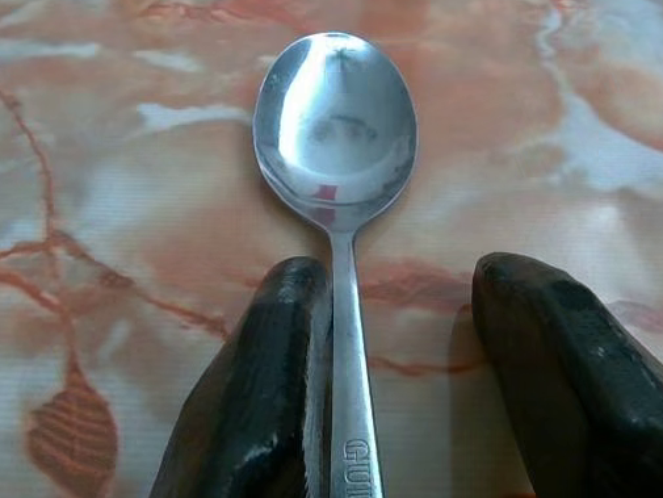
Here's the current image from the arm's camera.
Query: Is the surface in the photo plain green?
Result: No, it has a marbled pattern in orange, pink and whitish tones.
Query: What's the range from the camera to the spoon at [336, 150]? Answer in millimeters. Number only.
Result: 139
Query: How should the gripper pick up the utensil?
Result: Close the fingers gently around its handle.
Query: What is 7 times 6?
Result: 42
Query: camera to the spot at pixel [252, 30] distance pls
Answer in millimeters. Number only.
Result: 173
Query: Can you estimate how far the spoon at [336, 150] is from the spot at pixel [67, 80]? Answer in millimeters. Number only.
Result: 84
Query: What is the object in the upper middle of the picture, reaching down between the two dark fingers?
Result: It is a shiny metal spoon.
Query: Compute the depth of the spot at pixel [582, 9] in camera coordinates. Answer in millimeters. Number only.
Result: 183
